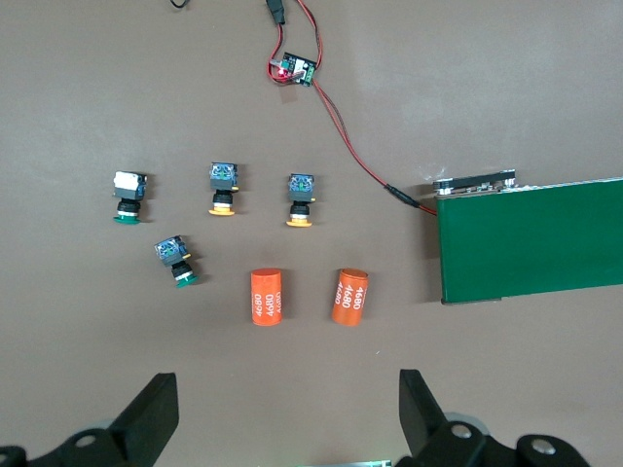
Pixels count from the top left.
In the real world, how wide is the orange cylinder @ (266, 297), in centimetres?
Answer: 4.6 cm
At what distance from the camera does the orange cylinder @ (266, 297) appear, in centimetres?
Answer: 57.1 cm
